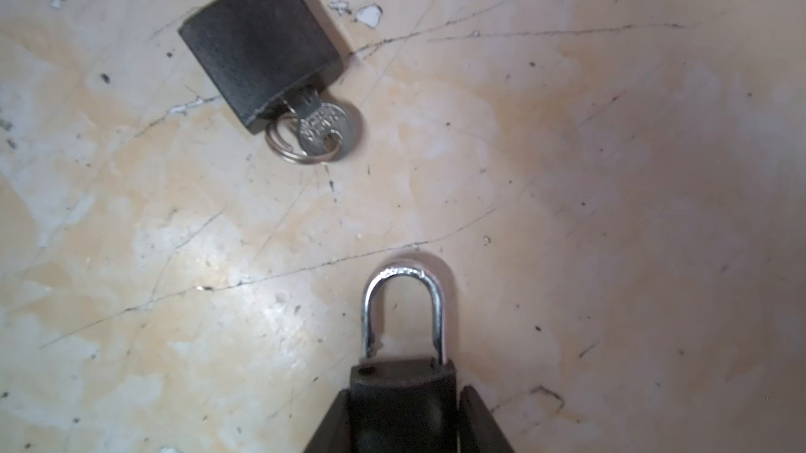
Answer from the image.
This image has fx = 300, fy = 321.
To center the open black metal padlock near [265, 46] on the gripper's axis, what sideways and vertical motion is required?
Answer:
In the plane at right angles to the fingers, the tool must move to align with the open black metal padlock near [265, 46] by 3.4 centimeters to the left and 9.3 centimeters up.
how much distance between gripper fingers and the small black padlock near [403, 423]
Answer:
The distance from the fingertips to the small black padlock near [403, 423] is 1.1 centimeters.
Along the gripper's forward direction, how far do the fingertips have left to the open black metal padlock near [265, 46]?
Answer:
The along-axis distance from the fingertips to the open black metal padlock near [265, 46] works out to 2.9 centimeters.
